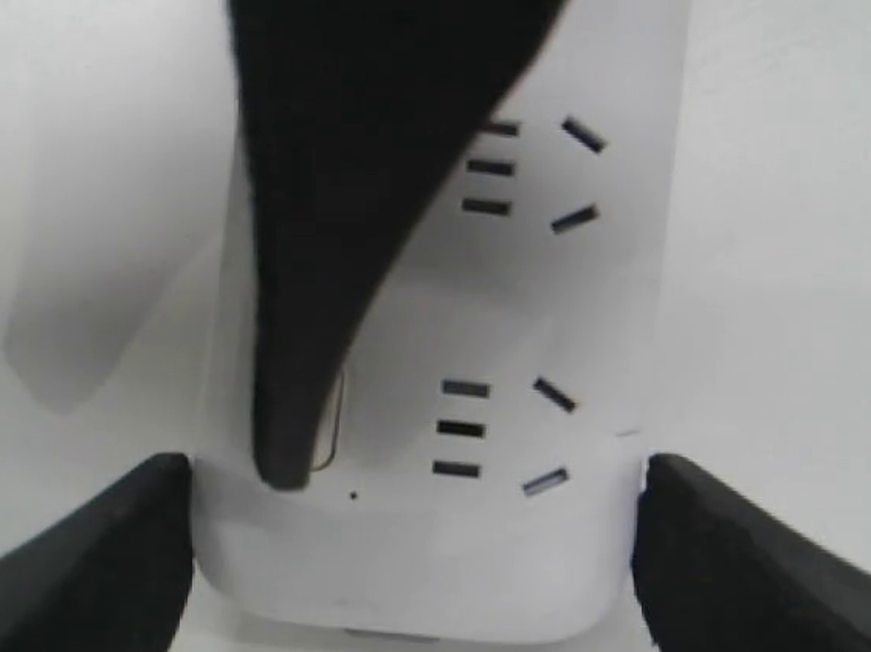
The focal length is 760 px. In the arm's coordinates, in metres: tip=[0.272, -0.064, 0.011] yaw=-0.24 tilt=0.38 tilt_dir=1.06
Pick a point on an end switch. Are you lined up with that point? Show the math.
End switch: at (333, 435)
Where the gripper would land: (423, 540)
Error right in the image ≈ -0.014 m
Error up in the image ≈ 0.017 m
Image right, in the arm's axes = (cos(yaw), sin(yaw)) = (cos(-0.24), sin(-0.24)) = (0.971, -0.238)
Image up, in the arm's axes = (-sin(yaw), cos(yaw)) = (0.238, 0.971)
Move = error right * image right + error up * image up = -0.014 * (0.971, -0.238) + 0.017 * (0.238, 0.971) = (-0.010, 0.020) m
Target = tip + move = (0.272, -0.064) + (-0.010, 0.020) = (0.262, -0.044) m
Distance to move = sqrt((-0.010)^2 + 0.020^2) = 0.022 m
Lined up (within 0.02 m)? 0.022 >= 0.02, so no
